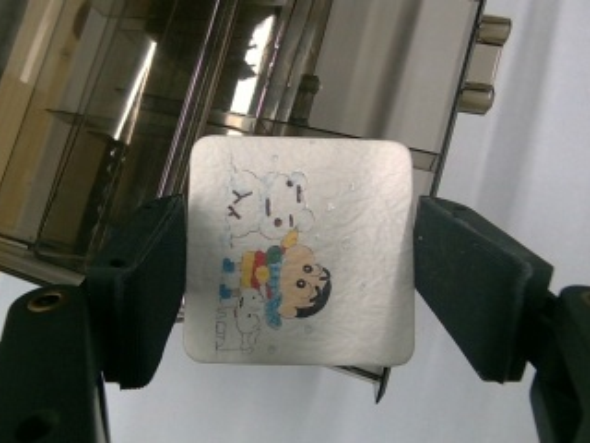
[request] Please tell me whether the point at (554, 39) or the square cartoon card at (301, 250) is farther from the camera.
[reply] point at (554, 39)
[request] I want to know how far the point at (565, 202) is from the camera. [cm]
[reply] 19.2
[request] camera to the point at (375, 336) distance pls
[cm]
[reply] 9.9
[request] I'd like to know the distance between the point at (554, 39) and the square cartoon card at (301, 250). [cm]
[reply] 19.7
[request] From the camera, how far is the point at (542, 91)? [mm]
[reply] 205
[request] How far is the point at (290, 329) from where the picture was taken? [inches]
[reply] 3.9
